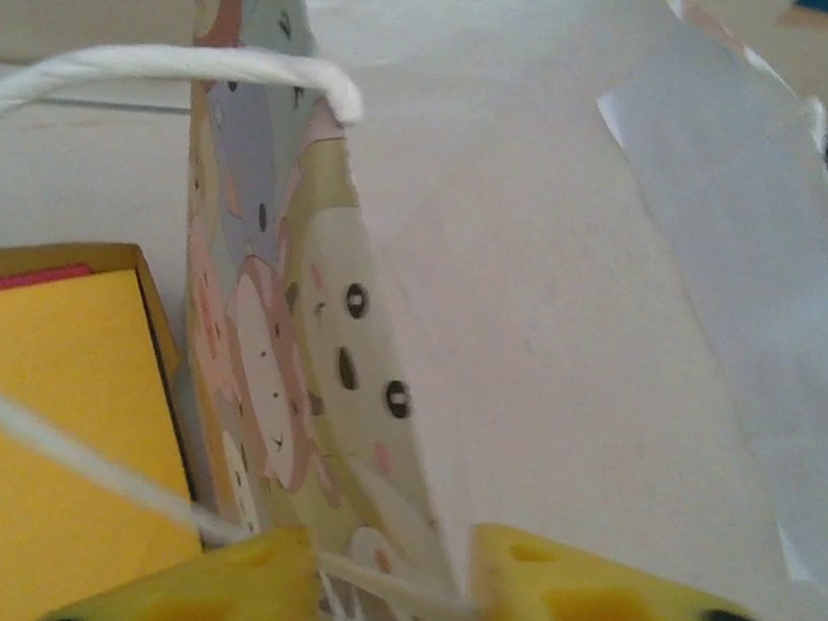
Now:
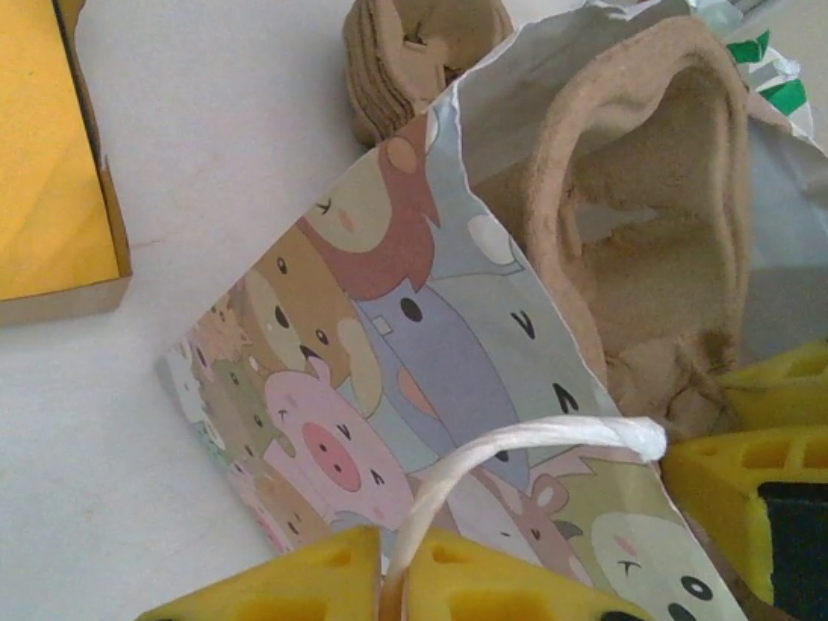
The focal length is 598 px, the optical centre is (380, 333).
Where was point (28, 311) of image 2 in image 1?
out of view
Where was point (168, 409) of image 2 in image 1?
out of view
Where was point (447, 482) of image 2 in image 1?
moved
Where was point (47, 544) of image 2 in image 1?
out of view
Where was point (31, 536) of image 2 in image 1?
out of view
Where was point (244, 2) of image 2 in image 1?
hidden
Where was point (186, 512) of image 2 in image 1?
out of view
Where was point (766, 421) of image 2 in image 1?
out of view
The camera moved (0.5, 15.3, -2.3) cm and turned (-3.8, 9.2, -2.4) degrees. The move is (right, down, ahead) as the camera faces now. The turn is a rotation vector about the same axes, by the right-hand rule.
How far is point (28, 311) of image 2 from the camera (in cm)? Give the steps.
In image 1: out of view, so can't triangulate
Depth ≈ 26.7 cm
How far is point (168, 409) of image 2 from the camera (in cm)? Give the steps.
In image 1: out of view, so can't triangulate
Depth ≈ 31.9 cm
